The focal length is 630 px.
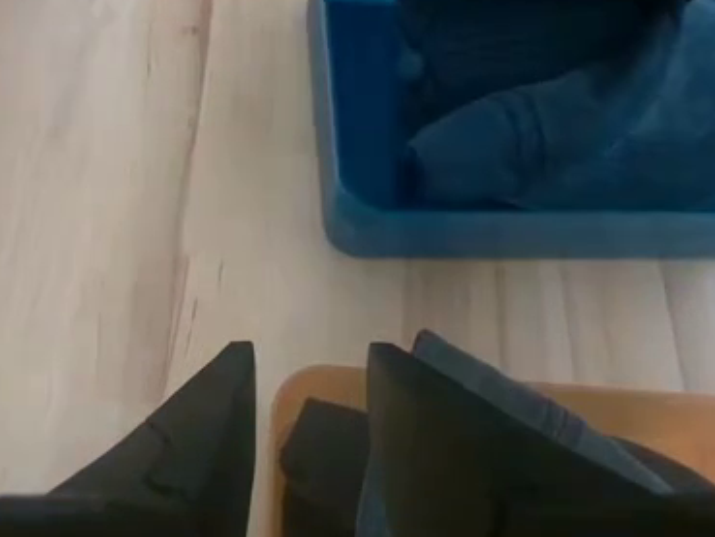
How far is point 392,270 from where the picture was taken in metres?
0.326

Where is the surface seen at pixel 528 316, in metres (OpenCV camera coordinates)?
(0.084, 0.024, 0.335)

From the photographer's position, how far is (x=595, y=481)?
0.067m

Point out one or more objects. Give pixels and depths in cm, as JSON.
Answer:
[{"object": "blue bin", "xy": [572, 227], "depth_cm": 30.9}]

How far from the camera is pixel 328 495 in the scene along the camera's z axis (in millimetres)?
222

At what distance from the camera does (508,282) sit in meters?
0.339

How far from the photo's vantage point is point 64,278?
0.283 meters

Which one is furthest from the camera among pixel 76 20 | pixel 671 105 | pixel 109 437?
pixel 76 20

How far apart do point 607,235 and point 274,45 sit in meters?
0.205

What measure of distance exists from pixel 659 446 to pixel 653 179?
0.405 ft

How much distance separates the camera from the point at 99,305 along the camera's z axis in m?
0.283

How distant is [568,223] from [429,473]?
243 mm

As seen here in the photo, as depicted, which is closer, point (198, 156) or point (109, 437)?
point (109, 437)

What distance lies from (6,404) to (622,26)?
12.35 inches

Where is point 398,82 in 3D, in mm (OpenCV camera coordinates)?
(21, -104, 356)

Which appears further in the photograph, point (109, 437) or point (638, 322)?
point (638, 322)

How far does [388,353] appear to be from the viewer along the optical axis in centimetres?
10.1

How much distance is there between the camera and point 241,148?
0.330 m
